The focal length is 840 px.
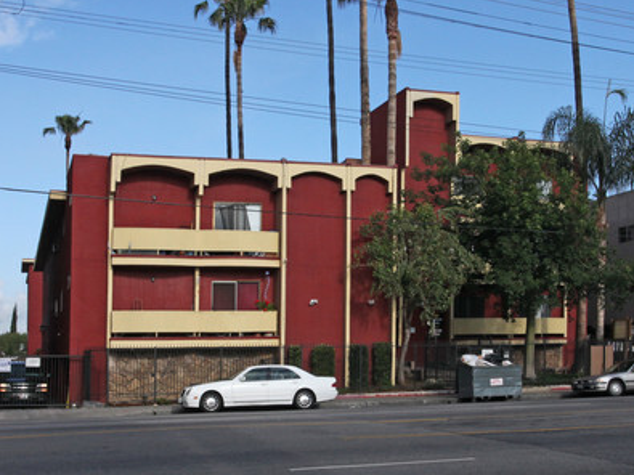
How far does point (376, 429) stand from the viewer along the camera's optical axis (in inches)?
645

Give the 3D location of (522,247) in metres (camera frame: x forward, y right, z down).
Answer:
(31.11, 7.65, 0.39)

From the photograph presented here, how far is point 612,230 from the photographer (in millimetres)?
45810

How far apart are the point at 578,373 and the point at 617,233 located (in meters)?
13.1

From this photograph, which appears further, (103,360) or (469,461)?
(103,360)

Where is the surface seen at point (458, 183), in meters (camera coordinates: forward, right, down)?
(32.70, 5.52, -2.10)

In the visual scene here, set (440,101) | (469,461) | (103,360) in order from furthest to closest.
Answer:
(440,101), (103,360), (469,461)

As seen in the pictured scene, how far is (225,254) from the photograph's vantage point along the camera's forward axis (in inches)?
1224

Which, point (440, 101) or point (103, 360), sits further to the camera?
point (440, 101)

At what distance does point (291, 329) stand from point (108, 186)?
8549 mm

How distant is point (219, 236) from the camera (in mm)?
30736

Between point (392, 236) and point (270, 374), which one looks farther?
point (392, 236)

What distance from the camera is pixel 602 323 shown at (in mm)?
36764

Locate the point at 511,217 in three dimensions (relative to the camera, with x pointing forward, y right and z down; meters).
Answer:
(31.18, 7.24, -0.74)

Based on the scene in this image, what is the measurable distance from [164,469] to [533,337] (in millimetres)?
24484

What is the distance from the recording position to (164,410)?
25532mm

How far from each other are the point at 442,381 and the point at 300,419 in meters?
13.9

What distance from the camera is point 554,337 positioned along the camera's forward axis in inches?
1424

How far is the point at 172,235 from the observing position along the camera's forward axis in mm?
30142

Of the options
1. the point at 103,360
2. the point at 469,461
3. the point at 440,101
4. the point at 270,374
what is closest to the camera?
the point at 469,461

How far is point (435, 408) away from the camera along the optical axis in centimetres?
2277

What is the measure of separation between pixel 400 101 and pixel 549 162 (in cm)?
660

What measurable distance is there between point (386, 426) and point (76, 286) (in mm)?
16160
